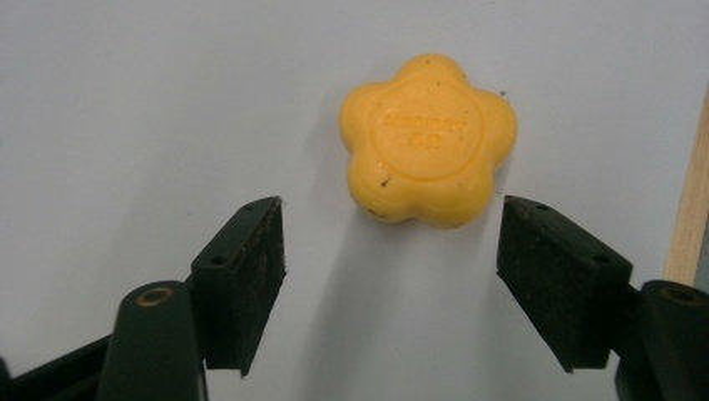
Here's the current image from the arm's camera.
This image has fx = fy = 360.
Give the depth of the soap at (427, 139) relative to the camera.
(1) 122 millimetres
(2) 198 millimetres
(1) 122 millimetres
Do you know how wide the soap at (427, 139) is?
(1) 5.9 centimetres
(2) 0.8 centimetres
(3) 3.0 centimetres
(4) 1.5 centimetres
(1) 5.9 centimetres
